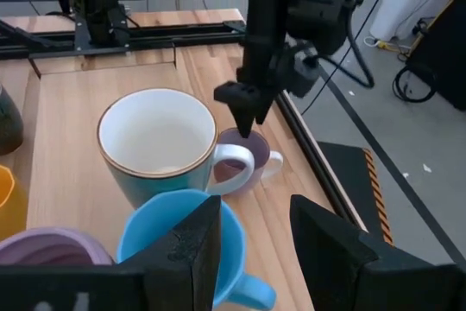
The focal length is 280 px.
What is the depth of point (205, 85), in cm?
66.3
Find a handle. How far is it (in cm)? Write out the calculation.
Pixel: (253, 294)
Edge pixels: (234, 287), (275, 298)
Apparent size = sqrt((275 - 234)^2 + (298 - 287)^2) = 42 px
Physical size ≈ 3.1 cm
Distance from the camera = focal length * physical size / apparent size = 280 * 3.1 / 42 = 20.7 cm
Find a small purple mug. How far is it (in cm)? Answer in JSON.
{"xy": [228, 168], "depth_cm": 41.2}
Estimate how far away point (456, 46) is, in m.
1.881
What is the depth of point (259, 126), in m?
0.608
